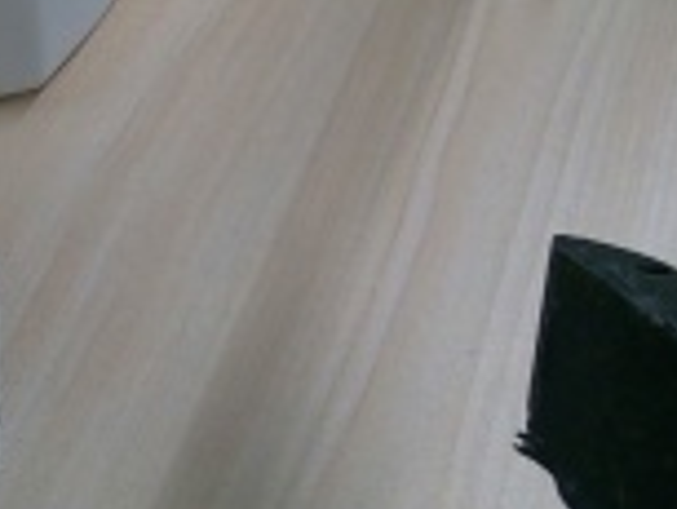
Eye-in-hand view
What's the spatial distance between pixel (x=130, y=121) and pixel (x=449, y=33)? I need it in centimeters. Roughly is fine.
8 centimeters
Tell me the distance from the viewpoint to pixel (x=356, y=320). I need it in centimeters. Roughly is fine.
19 centimeters
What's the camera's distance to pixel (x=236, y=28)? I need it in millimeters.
221 millimeters
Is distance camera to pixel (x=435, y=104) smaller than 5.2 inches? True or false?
false
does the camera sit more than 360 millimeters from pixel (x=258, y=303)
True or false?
false
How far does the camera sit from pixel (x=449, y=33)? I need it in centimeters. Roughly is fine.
23 centimeters
